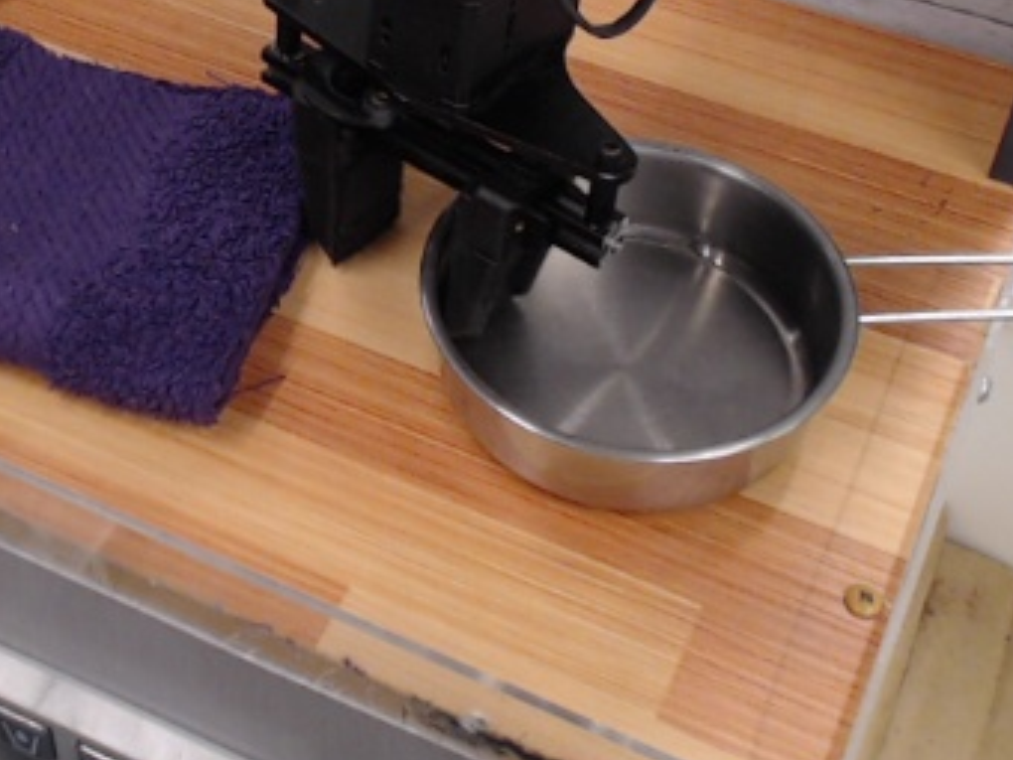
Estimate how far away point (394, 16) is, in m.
0.396
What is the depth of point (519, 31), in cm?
40.2
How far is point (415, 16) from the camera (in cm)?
39.2
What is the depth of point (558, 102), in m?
0.404
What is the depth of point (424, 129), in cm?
42.4
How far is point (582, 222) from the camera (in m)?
0.401
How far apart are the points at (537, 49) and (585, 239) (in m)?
0.045
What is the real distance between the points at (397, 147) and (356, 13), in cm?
3.3
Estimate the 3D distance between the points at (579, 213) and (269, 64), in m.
0.090
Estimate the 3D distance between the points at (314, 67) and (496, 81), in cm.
5.6
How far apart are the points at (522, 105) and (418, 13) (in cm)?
3.3
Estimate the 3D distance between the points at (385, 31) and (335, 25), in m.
0.026
